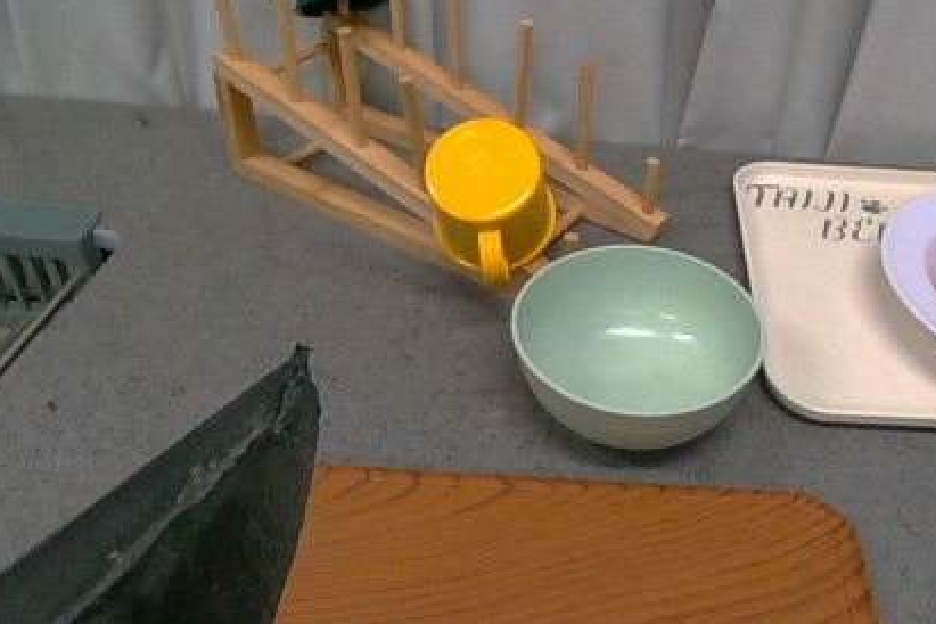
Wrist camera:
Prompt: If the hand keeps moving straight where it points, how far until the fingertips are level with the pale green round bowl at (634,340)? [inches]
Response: 14.0 in

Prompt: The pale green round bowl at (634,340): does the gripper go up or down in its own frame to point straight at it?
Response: down

